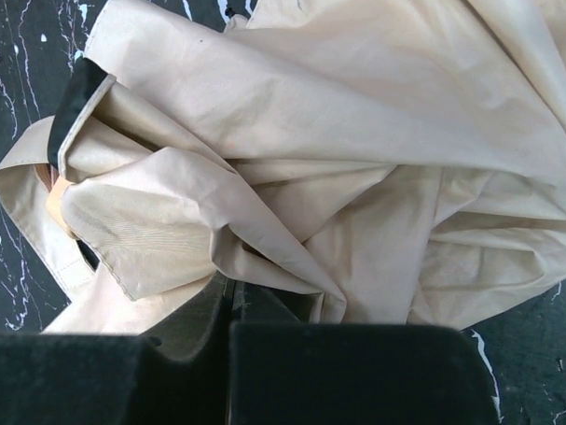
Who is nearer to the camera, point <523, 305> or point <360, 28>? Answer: Point <360, 28> is the nearer one.
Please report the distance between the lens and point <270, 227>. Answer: That's 11.2cm.
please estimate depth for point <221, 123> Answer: Maybe 12.0cm.
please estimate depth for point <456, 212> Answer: 12.8cm or so.
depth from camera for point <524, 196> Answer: Depth: 12.7cm.
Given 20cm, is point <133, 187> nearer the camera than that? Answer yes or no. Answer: Yes.
